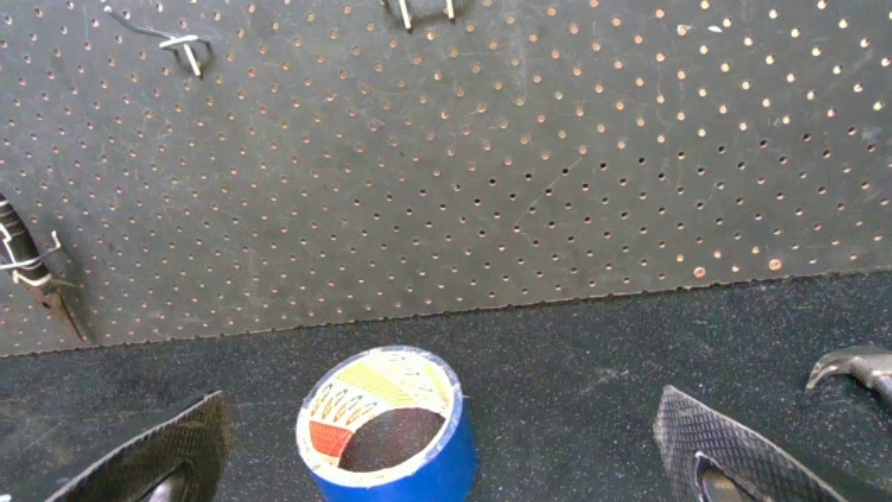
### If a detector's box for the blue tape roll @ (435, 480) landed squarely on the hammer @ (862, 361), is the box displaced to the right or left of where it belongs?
right

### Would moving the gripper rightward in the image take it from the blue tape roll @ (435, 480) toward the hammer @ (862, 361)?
yes

